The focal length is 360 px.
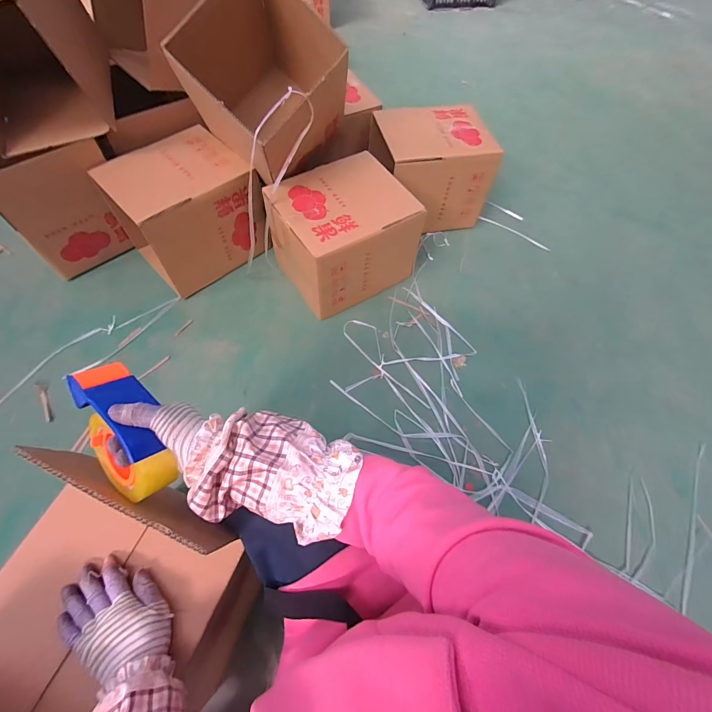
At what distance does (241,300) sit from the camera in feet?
3.749

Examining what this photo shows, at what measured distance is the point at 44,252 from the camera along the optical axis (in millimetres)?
1036

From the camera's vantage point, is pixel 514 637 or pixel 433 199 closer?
pixel 514 637

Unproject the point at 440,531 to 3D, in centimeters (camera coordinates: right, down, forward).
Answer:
(6.4, 13.5, 27.5)

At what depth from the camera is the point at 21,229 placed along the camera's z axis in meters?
0.980

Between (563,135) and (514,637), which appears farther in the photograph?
(563,135)

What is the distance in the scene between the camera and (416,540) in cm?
28.7

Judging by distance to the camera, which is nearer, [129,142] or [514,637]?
[514,637]

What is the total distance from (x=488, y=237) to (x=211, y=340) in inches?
41.16

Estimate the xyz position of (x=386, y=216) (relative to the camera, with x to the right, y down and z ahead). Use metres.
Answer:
(0.082, -0.378, 0.972)

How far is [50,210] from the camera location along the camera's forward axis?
1.002m

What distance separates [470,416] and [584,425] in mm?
336

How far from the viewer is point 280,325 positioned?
1.088 m

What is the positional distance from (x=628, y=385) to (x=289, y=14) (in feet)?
4.329

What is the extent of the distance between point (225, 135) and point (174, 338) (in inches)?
24.84

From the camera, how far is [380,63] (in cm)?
201.9

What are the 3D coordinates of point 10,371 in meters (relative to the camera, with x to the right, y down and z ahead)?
(-0.986, 0.045, 1.027)

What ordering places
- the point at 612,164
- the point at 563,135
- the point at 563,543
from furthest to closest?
the point at 563,135 → the point at 612,164 → the point at 563,543

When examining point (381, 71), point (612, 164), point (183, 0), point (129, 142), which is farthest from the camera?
point (381, 71)

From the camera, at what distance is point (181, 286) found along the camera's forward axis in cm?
111.5

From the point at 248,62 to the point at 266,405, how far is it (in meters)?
0.939

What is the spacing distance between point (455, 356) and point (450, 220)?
54.7 cm

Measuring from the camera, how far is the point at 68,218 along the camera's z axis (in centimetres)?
104.2
